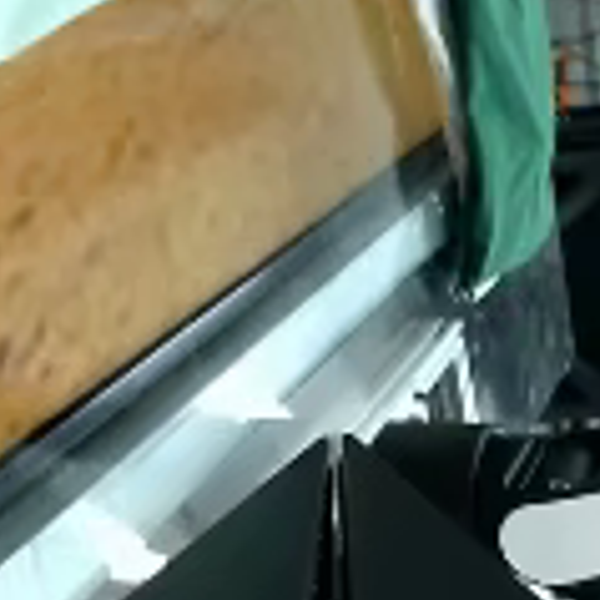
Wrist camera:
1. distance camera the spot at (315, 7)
75.2 cm from the camera.
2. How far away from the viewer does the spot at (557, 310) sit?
Roughly 118.9 cm from the viewpoint.
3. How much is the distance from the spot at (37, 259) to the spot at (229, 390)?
It's about 15.3 cm.
